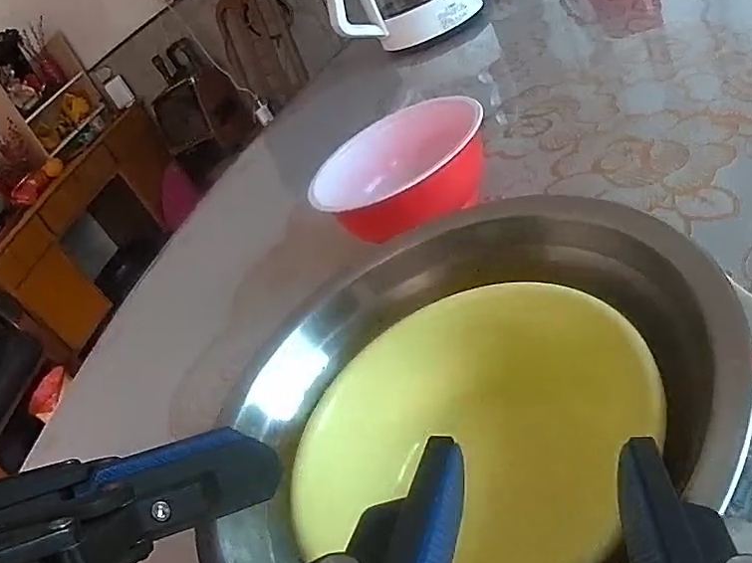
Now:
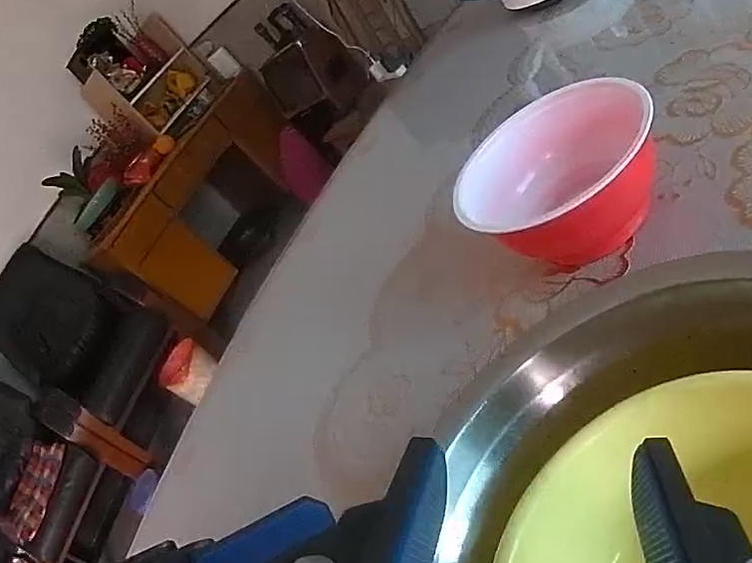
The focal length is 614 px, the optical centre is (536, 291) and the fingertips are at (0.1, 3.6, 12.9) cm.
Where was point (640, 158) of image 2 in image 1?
[468, 152]
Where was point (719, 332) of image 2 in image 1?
[506, 262]
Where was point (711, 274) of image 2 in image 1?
[506, 213]
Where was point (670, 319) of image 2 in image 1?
[465, 252]
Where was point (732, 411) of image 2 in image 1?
[507, 312]
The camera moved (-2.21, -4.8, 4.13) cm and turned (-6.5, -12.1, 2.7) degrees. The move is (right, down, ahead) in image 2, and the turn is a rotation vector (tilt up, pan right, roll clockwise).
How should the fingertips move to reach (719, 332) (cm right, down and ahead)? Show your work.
In image 1: (506, 262)
Lens distortion: small
Corrected for the turn = (506, 262) rotated by (6.5, 12.1, -2.7) degrees = (634, 189)
Shift in y = 189 - 332 = -143 px
Pixels from centre = 189 - 291 = -102 px
Depth = (focal length · move down - pixels from centre · move ahead) / shift = (614 · (-4.8) - (-102) · 4.13) / (-143) = (-2947.2 - (-421.26)) / (-143) = -2525.94 / (-143) = 17.7 cm
Right of the camera = (x - centre x) · depth / focal length = (719 - 536) · 17.7 / 614 = 5.3 cm
Down from the camera = (y - centre y) · depth / focal length = (332 - 291) · 17.7 / 614 = 1.2 cm
Offset = (right, down, depth) - fingertips = (5.3, 1.2, 17.7) - (0.1, 3.6, 12.9) = (5.2, -2.4, 4.8) cm
If I closed now, would that point be between the fingertips? no
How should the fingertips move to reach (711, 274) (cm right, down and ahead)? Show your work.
In image 1: (506, 213)
Lens distortion: small
Corrected for the turn = (506, 213) rotated by (6.5, 12.1, -2.7) degrees = (632, 138)
Shift in y = 138 - 274 = -136 px
Pixels from centre = 138 - 291 = -153 px
Depth = (focal length · move down - pixels from centre · move ahead) / shift = (614 · (-4.8) - (-153) · 4.13) / (-136) = (-2947.2 - (-631.89)) / (-136) = -2315.31 / (-136) = 17.0 cm
Right of the camera = (x - centre x) · depth / focal length = (711 - 536) · 17.0 / 614 = 4.8 cm
Down from the camera = (y - centre y) · depth / focal length = (274 - 291) · 17.0 / 614 = -0.5 cm
Offset = (right, down, depth) - fingertips = (4.8, -0.5, 17.0) - (0.1, 3.6, 12.9) = (4.7, -4.1, 4.1) cm
If I closed now, would that point be between the fingertips? no
